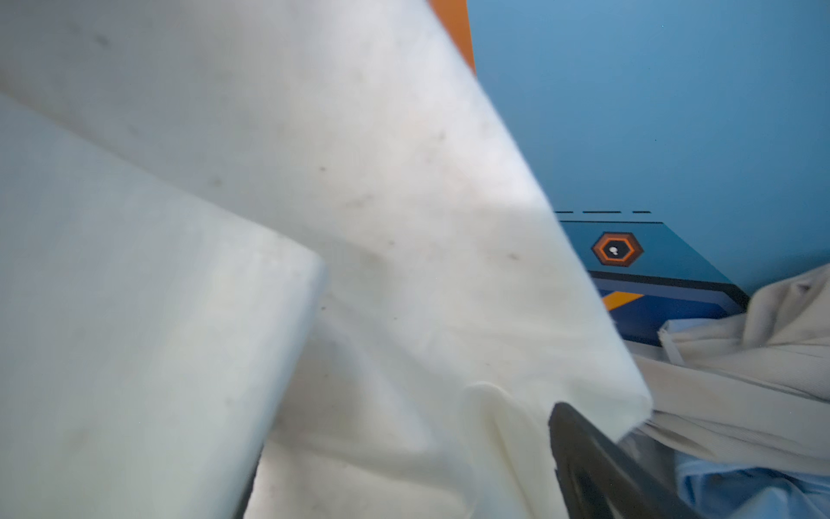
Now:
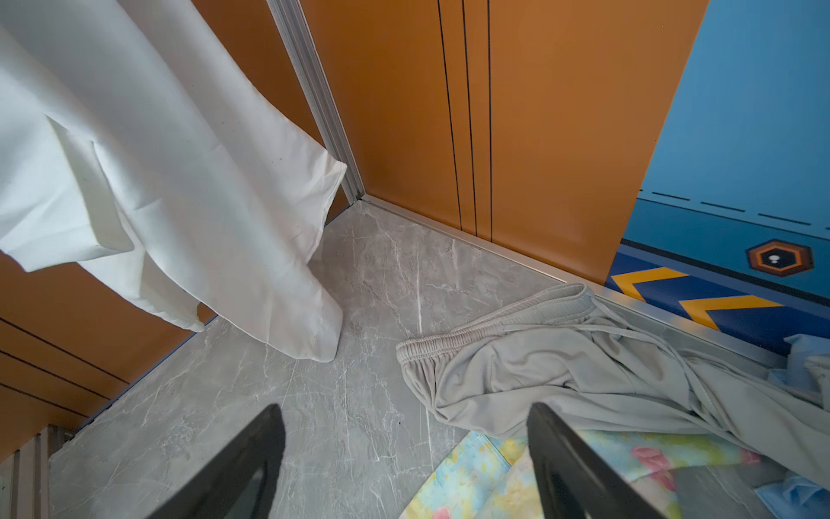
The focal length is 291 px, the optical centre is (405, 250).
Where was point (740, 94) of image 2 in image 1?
[523, 115]
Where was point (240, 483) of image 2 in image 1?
on the gripper
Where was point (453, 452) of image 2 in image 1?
out of view
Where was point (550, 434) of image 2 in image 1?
on the gripper
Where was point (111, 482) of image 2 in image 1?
out of view
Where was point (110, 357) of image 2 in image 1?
out of view
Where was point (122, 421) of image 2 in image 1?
out of view
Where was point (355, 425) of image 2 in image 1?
out of view
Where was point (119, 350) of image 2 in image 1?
out of view
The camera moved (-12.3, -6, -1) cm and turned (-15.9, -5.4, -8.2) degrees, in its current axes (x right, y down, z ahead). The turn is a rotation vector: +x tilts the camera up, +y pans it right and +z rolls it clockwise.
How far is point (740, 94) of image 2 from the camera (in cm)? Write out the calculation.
Same point in image 1: (523, 115)
Lens distortion: small, but non-square pixels can throw off triangulation
Depth by eye: about 25.8 cm
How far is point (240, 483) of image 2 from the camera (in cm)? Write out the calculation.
Same point in image 1: it moves with the camera, so can't triangulate
Depth by eye: about 7.1 cm
